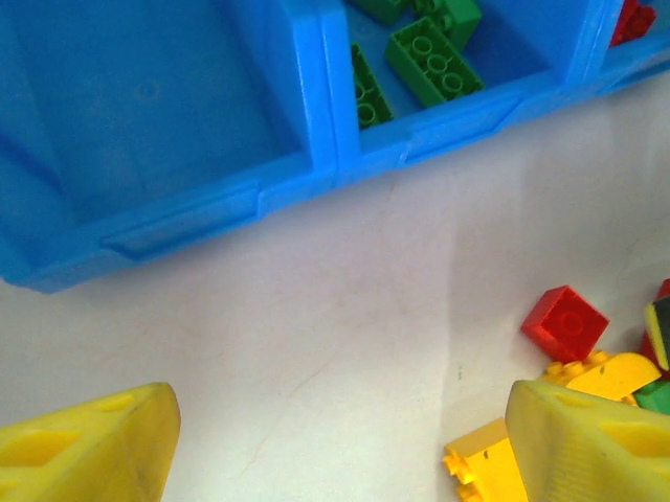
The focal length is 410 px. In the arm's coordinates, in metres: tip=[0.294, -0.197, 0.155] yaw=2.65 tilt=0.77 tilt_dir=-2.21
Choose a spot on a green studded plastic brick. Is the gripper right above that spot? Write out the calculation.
Green studded plastic brick: at (422, 56)
Where the gripper would land: (306, 391)
Gap right in the image ≈ 0.069 m
Gap up in the image ≈ 0.204 m
Image right, in the arm's axes = (cos(yaw), sin(yaw)) = (cos(2.65), sin(2.65)) = (-0.882, 0.472)
Image up, in the arm's axes = (-sin(yaw), cos(yaw)) = (-0.472, -0.882)
Move = gap right * image right + gap up * image up = 0.069 * (-0.882, 0.472) + 0.204 * (-0.472, -0.882) = (-0.157, -0.147) m
New position = tip + move = (0.294, -0.197) + (-0.157, -0.147) = (0.137, -0.344) m
Length of the move = sqrt((-0.157)^2 + (-0.147)^2) = 0.215 m
Lined up (within 0.02 m)? 0.215 >= 0.02, so no
